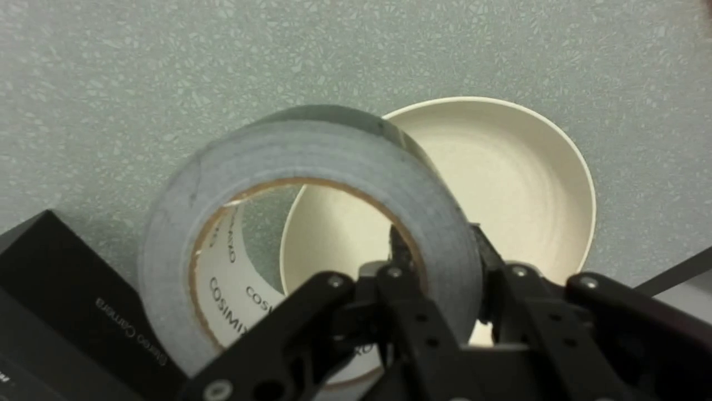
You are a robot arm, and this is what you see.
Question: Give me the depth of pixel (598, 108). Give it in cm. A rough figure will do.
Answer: 32 centimeters

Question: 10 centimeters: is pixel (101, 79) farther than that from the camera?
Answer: yes

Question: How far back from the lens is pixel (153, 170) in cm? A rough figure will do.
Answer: 29 centimeters

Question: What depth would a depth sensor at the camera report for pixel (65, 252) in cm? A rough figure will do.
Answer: 28 centimeters

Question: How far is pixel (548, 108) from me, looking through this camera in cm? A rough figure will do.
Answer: 31 centimeters

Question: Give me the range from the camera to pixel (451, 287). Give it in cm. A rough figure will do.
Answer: 13 centimeters

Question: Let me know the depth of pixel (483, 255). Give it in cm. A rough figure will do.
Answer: 14 centimeters

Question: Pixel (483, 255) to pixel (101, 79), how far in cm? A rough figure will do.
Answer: 26 centimeters

